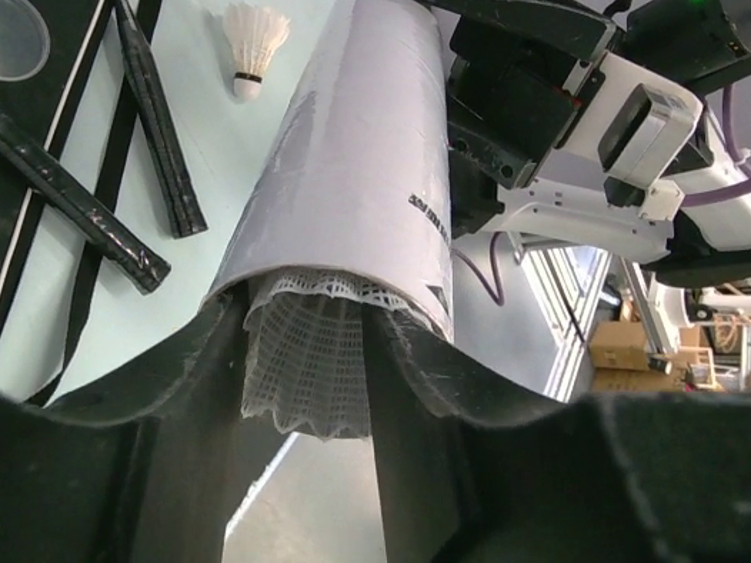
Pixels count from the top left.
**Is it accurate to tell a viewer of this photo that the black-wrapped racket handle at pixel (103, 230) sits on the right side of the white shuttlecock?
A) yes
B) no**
B

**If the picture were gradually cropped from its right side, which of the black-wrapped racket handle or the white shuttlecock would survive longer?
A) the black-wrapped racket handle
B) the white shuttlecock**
A

